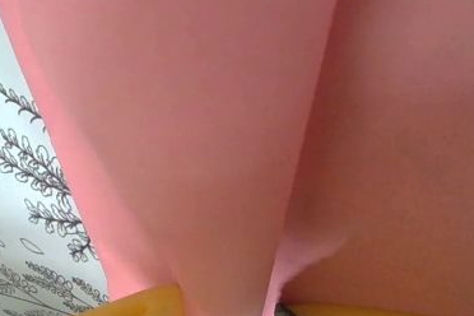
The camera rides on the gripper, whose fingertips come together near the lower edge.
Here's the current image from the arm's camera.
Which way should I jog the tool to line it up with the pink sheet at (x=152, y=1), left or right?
left
